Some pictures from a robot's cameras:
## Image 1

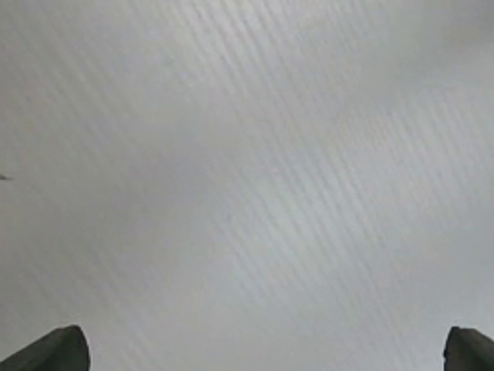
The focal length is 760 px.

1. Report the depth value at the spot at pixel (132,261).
Estimated at 29.9 cm.
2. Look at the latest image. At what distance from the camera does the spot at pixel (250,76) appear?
About 29.4 cm from the camera.
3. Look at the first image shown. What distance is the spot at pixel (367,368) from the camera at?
Close to 33.5 cm.
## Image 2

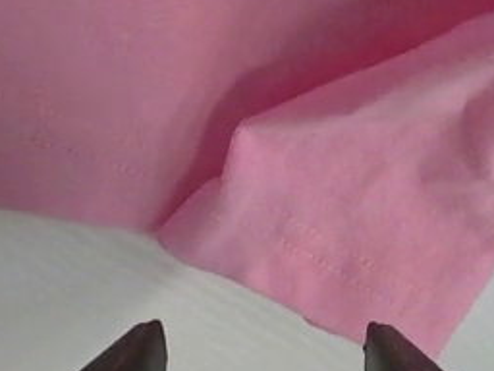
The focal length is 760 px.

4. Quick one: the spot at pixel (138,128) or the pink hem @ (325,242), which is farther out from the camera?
My answer is the pink hem @ (325,242).
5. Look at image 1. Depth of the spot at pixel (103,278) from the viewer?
Roughly 29.7 cm.
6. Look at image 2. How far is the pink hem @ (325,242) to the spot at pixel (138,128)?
It's about 6.2 cm.
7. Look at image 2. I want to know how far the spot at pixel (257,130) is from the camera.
The camera is 17.6 cm from the spot at pixel (257,130).
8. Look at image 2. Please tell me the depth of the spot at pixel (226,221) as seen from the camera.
It's roughly 18.5 cm from the lens.
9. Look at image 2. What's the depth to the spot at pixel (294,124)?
Depth: 17.7 cm.
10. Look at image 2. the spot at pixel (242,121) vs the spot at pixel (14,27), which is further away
It's the spot at pixel (242,121).
